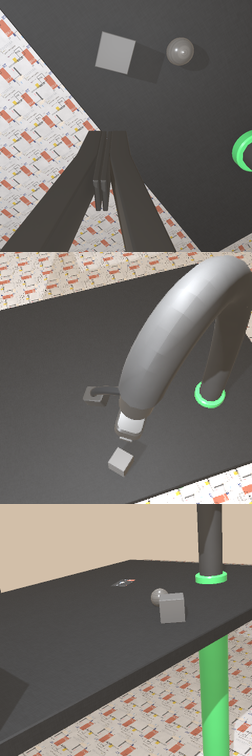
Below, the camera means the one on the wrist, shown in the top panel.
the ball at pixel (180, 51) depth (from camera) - 34 centimeters
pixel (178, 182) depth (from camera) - 48 centimeters
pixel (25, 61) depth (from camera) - 116 centimeters
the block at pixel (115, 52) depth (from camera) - 32 centimeters
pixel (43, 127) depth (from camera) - 130 centimeters
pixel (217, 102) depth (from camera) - 43 centimeters
